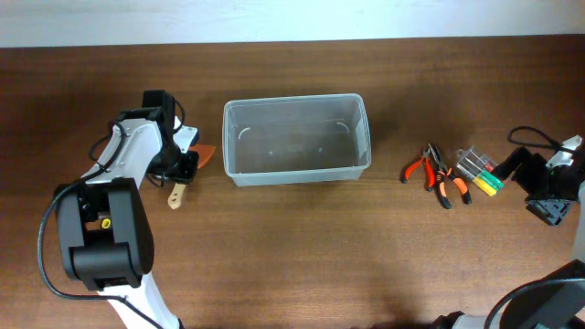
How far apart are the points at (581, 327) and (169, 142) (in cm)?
63.5
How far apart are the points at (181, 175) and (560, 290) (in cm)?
65.4
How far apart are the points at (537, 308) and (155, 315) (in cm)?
49.3
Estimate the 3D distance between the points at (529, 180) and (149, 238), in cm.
62.0
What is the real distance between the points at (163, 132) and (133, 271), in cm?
26.4
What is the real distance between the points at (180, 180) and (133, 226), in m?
0.364
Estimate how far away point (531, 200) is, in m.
0.723
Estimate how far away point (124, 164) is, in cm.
54.5
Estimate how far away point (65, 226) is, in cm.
49.2
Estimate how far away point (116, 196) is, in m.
0.491
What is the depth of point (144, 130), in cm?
63.2
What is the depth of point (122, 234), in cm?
49.5
